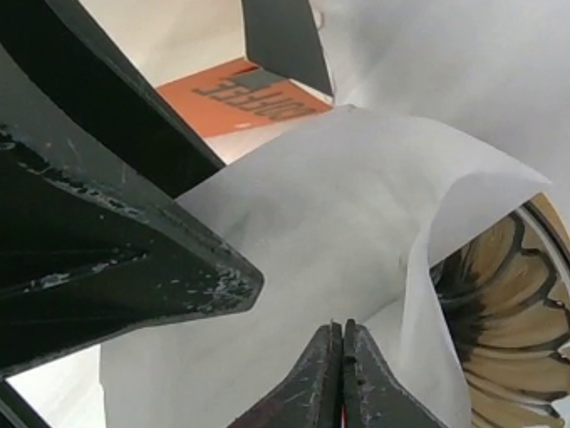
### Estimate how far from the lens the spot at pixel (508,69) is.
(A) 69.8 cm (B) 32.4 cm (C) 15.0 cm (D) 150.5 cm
B

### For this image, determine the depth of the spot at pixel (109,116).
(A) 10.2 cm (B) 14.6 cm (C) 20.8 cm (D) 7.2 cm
B

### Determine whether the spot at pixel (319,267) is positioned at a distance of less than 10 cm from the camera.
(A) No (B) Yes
A

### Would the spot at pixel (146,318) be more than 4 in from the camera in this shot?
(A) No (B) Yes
B

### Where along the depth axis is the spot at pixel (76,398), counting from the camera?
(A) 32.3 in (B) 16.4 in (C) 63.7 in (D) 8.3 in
B

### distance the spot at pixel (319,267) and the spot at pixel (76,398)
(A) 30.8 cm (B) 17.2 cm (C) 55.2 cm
A

